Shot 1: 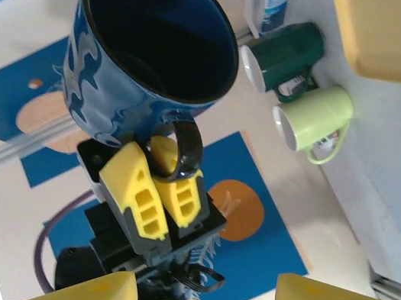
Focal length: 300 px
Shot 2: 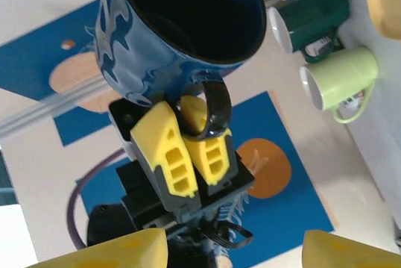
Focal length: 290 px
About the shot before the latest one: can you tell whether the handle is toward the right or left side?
right
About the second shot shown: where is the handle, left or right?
right
